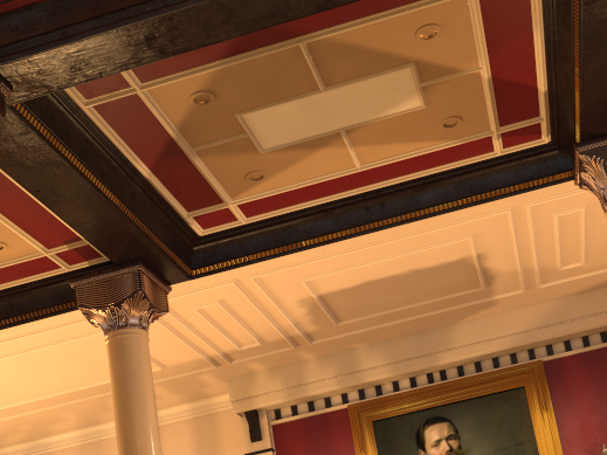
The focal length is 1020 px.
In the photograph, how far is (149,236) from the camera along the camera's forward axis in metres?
8.42

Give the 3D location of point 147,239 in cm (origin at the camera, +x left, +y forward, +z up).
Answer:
(124, 839, -11)

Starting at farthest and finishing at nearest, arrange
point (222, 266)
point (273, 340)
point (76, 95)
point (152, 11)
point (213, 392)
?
point (213, 392) > point (273, 340) > point (222, 266) > point (76, 95) > point (152, 11)

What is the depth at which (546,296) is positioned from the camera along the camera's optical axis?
12255 mm

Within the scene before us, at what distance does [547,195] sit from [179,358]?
4.84 meters

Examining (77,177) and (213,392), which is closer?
(77,177)

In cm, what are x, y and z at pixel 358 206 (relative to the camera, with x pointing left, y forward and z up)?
(-47, 895, 17)

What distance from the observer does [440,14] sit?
6.91m

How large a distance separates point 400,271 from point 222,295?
189 cm

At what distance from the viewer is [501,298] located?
12079 millimetres

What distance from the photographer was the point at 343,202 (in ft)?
29.3

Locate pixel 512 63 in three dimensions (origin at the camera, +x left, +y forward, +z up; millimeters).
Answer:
(-1480, 7529, 1145)

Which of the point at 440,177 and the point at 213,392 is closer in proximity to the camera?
the point at 440,177

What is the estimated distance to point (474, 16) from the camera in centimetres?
694

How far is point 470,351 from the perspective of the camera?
12.4 metres

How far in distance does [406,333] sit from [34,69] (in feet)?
24.0

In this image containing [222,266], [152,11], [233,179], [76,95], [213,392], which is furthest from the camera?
[213,392]

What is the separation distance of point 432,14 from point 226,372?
23.0 ft

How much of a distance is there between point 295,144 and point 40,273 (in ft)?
9.18

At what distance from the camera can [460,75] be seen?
24.7 feet

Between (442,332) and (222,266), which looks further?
(442,332)

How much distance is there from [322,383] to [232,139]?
567cm

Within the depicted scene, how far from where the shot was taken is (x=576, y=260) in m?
11.4
